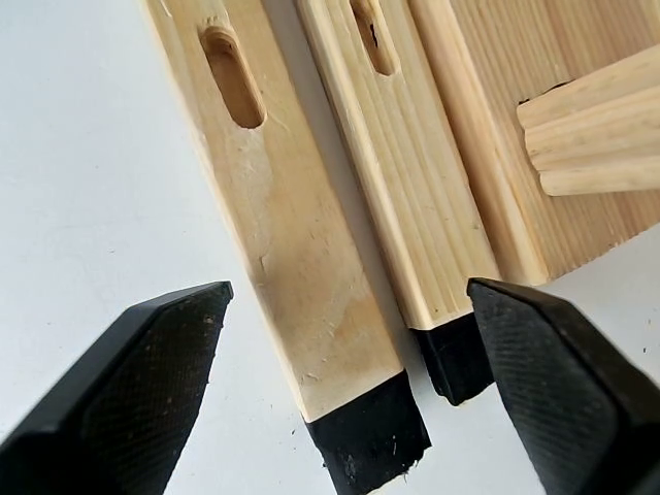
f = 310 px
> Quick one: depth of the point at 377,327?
Approximately 108 mm
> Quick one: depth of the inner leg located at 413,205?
Approximately 114 mm
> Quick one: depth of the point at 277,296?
Approximately 99 mm
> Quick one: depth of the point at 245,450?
Approximately 107 mm
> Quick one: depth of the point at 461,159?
Approximately 129 mm
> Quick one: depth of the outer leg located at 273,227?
Approximately 100 mm
